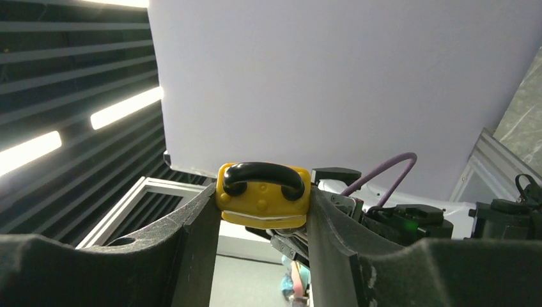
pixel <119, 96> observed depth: 2.69 metres
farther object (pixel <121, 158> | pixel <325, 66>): pixel <121, 158>
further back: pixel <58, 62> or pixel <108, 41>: pixel <108, 41>
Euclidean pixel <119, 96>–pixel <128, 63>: 0.34 metres
